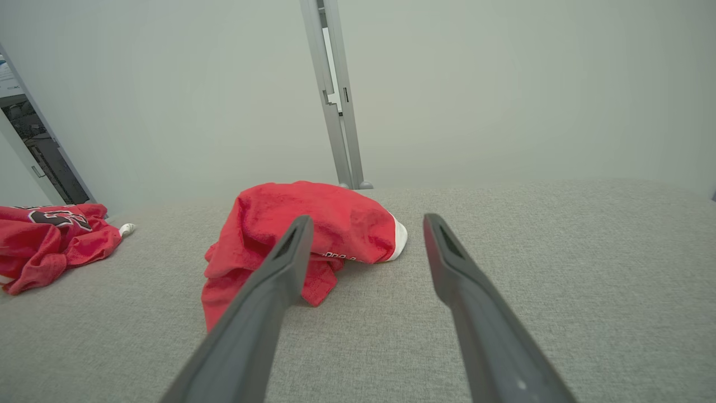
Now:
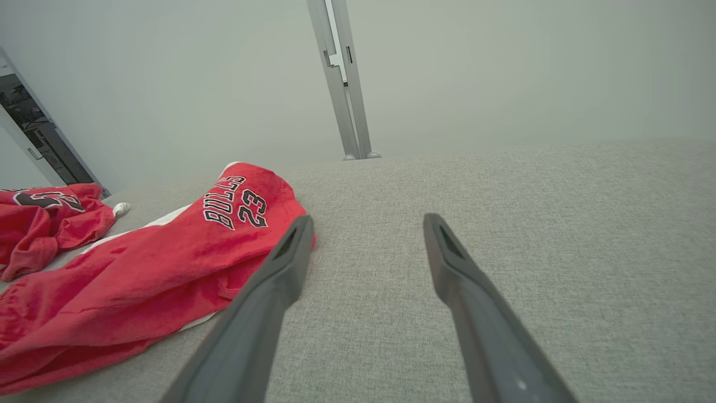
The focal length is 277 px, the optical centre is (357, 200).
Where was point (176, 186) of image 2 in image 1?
[180, 209]
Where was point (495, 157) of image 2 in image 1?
[472, 193]
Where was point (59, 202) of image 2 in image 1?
[70, 221]
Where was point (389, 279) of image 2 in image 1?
[376, 297]
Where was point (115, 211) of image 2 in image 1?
[122, 231]
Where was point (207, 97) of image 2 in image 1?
[211, 126]
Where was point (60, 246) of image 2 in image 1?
[69, 263]
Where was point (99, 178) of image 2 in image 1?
[96, 197]
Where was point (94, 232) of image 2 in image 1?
[102, 250]
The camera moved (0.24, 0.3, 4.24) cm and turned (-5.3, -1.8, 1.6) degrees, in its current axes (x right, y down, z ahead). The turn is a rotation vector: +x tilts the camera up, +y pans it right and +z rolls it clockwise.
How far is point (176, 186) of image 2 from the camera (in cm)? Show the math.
Match in image 1: (180, 209)
Lens distortion: small
With the camera's turn undone = (180, 209) rotated by (5.3, 1.8, -1.6) degrees = (192, 188)
Parallax in x = 192 - 176 = 16 px
Pixels from centre = 192 - 357 = -165 px
Depth = (focal length * move right - pixels from centre * move ahead) / parallax = (277 * 0.24 - (-165) * 4.24) / 16 = (66.48 - (-699.6)) / 16 = 766.08 / 16 = 47.9 cm
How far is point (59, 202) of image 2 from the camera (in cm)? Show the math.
Match in image 1: (70, 221)
Lens distortion: too large to triangulate
Depth by eye: about 38.3 cm
